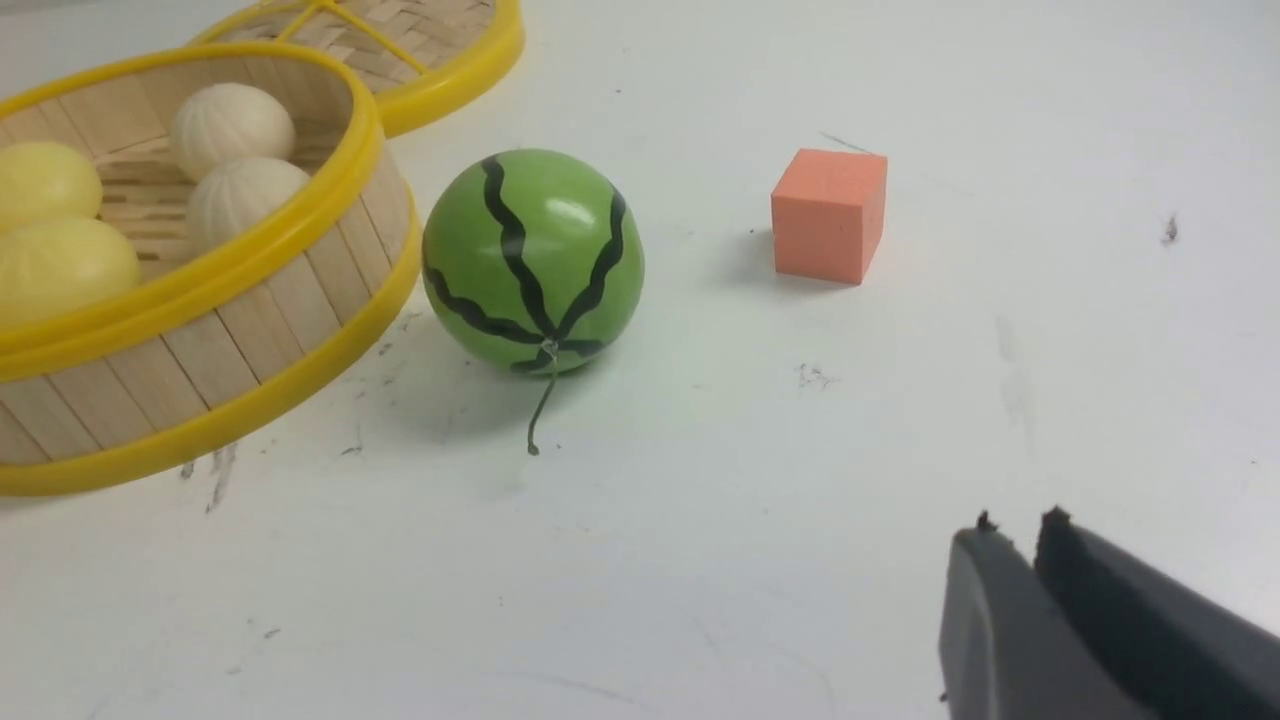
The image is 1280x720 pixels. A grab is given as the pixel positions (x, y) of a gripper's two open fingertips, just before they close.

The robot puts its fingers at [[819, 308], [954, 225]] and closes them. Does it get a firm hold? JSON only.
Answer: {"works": false, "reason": "slips"}

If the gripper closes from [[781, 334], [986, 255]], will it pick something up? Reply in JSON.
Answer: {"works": false, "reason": "misses"}

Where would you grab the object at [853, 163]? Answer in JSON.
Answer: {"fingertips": [[761, 224], [905, 244]]}

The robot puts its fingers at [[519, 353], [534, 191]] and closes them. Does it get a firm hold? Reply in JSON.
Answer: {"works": true}

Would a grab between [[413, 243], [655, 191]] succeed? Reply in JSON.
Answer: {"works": false, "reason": "slips"}

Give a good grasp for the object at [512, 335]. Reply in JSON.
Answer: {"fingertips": [[409, 263], [660, 215]]}

